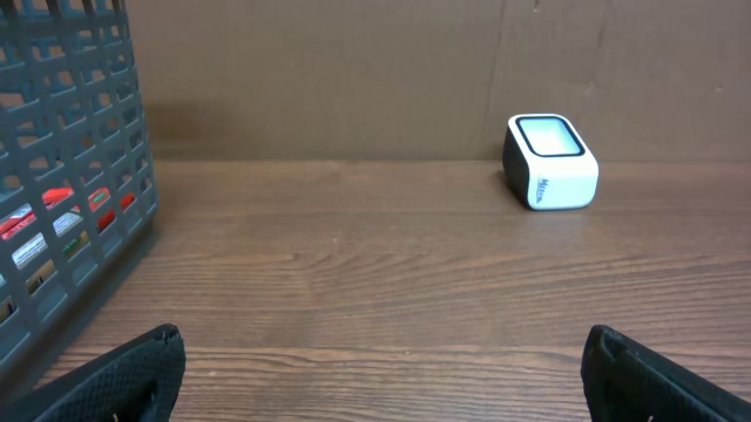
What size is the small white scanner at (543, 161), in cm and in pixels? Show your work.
Actual size: about 11.6 cm
Edges: (502, 161), (596, 161)
Size in the image = 596 - 502 = 94 px
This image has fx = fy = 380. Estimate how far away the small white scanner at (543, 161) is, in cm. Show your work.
Distance from the camera = focal length * actual size / size in the image = 380 * 11.6 / 94 = 46.9 cm
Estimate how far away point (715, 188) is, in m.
0.537
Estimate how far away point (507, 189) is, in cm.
53.5
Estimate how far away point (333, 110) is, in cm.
59.7
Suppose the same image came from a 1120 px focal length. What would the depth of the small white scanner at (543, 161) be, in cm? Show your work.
Distance from the camera = focal length * actual size / size in the image = 1120 * 11.6 / 94 = 138.2 cm
